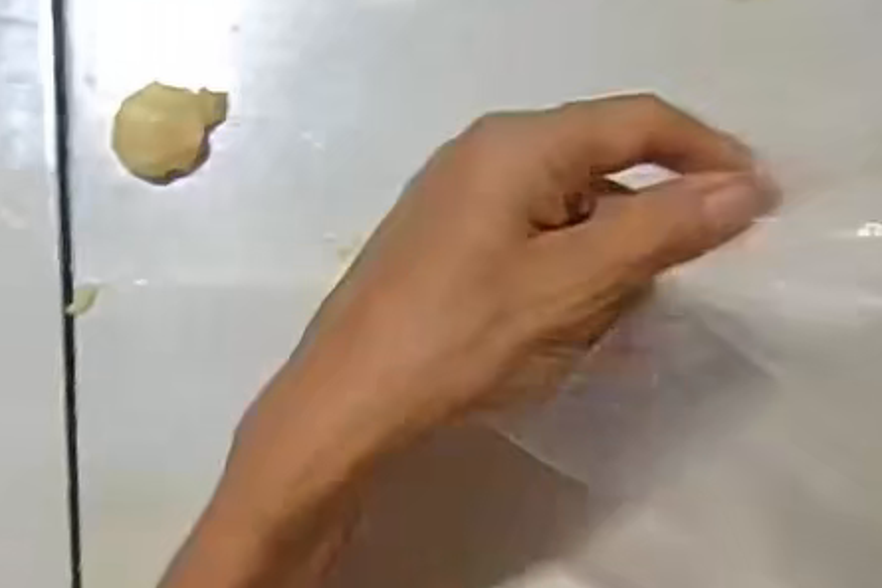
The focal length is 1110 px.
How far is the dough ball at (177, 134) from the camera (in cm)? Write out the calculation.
Opposite edges: (112, 118), (226, 118)
Real span ≈ 4.4 cm
Span in pixels = 226 - 112 = 114 px
Depth = focal length * real span / span in pixels = 1110 * 4.4 / 114 = 42.8 cm
